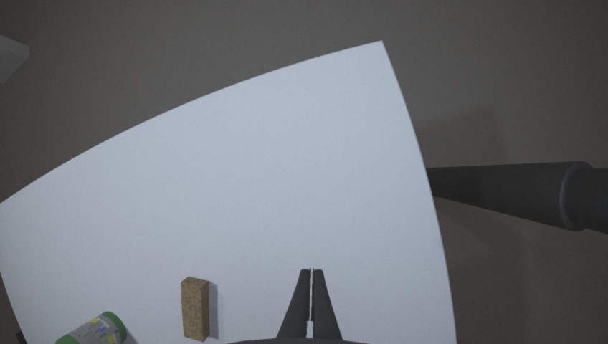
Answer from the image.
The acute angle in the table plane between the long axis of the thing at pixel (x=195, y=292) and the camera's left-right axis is 85°.
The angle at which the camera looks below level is 84°.
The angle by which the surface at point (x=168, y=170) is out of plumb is 90°.
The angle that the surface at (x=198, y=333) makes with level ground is 1°.
